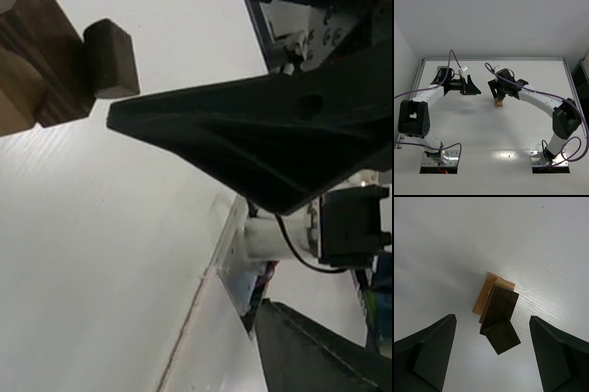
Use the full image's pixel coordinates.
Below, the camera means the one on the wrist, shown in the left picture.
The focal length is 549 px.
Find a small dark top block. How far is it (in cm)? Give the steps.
Position in the image: (110, 58)
Opposite edges: (88, 62), (135, 55)
Size in pixels = √((135 − 88)² + (62 − 55)²) = 48 px
Real size ≈ 2.2 cm
Depth = focal length × real size ÷ size in pixels = 549 × 2.2 ÷ 48 = 25.2 cm
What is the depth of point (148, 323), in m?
0.474
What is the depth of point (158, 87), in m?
0.511
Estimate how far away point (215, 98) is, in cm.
18.4
